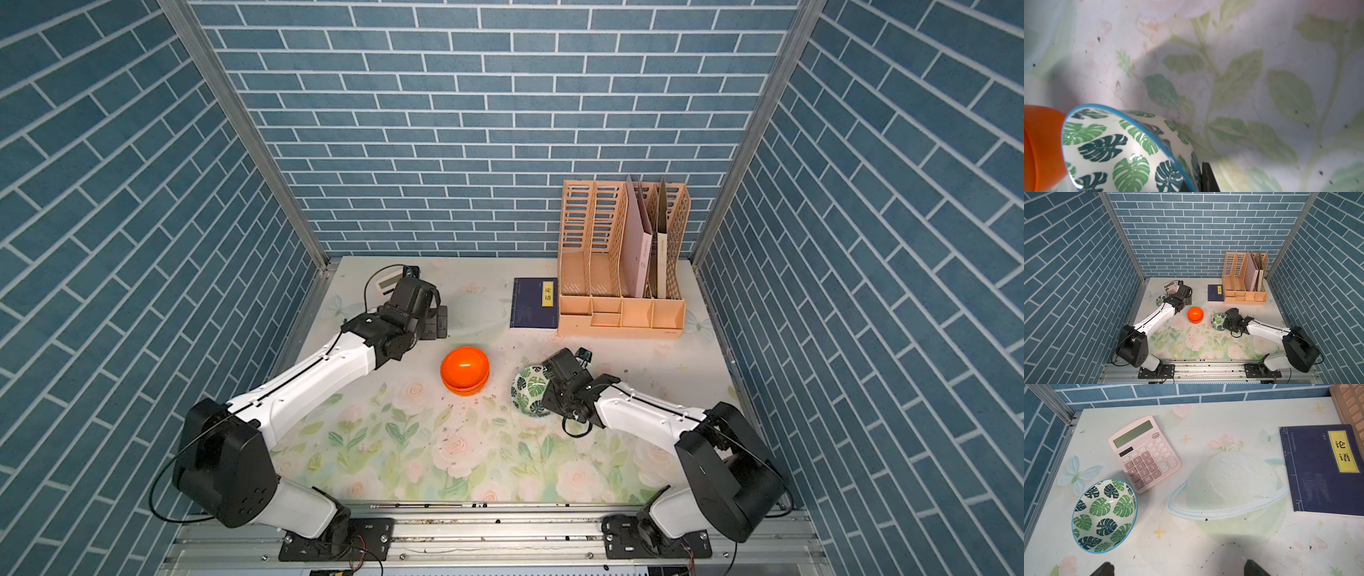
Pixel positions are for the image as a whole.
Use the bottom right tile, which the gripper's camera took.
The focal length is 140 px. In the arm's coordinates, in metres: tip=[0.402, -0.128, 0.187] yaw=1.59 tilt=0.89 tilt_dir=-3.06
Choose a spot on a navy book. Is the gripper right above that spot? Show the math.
Navy book: pixel (1328, 471)
Where the gripper would land: (1185, 554)
Gap right in the picture ≈ 0.286 m
Gap up in the picture ≈ 0.138 m
Picture right, in the arm's axes = (cos(yaw), sin(yaw)) = (cos(1.59), sin(1.59)) = (-0.019, 1.000)
Picture up, in the arm's axes = (-sin(yaw), cos(yaw)) = (-1.000, -0.019)
Move = gap right × picture right + gap up × picture up = 0.286 × (-0.019, 1.000) + 0.138 × (-1.000, -0.019) = (-0.143, 0.283) m
Goal = tip + move = (0.402, -0.128) + (-0.143, 0.283) = (0.259, 0.155) m
Length of the move = √((-0.143)² + 0.283²) = 0.317 m
Lined up (within 0.02 m)? 0.317 ≥ 0.02, so no
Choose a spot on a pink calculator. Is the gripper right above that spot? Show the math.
Pink calculator: pixel (1144, 453)
Where the gripper would land: (1185, 554)
Gap right in the picture ≈ -0.087 m
Gap up in the picture ≈ 0.194 m
Picture right, in the arm's axes = (cos(yaw), sin(yaw)) = (cos(1.59), sin(1.59)) = (-0.019, 1.000)
Picture up, in the arm's axes = (-sin(yaw), cos(yaw)) = (-1.000, -0.019)
Move = gap right × picture right + gap up × picture up = -0.087 × (-0.019, 1.000) + 0.194 × (-1.000, -0.019) = (-0.192, -0.091) m
Goal = tip + move = (0.402, -0.128) + (-0.192, -0.091) = (0.210, -0.219) m
Length of the move = √((-0.192)² + (-0.091)²) = 0.212 m
Lined up (within 0.02 m)? 0.212 ≥ 0.02, so no
